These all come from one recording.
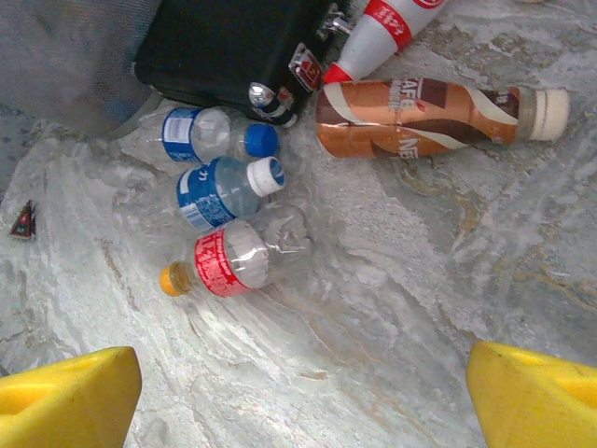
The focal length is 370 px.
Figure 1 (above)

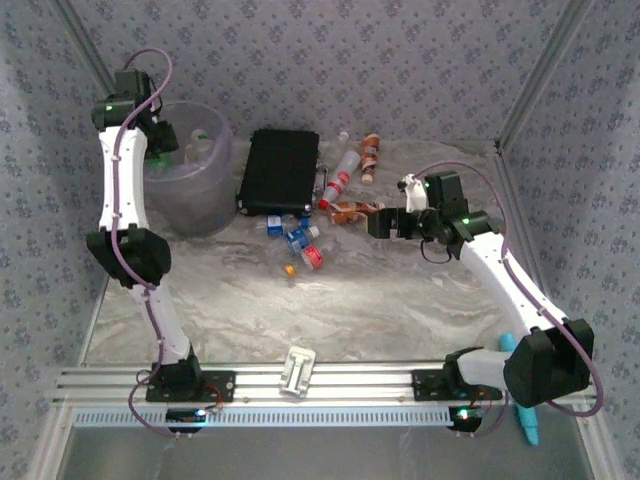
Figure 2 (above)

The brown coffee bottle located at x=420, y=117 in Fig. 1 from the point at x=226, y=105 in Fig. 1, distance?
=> Best guess: 0.191 m.
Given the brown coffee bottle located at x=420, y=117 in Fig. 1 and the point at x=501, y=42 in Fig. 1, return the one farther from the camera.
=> It's the point at x=501, y=42 in Fig. 1.
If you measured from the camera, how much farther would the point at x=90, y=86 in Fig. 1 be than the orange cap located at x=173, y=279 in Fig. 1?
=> By about 0.075 m.
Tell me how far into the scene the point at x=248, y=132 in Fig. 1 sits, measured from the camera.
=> 0.333 m or so.
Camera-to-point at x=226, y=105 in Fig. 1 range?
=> Maybe 0.352 m.
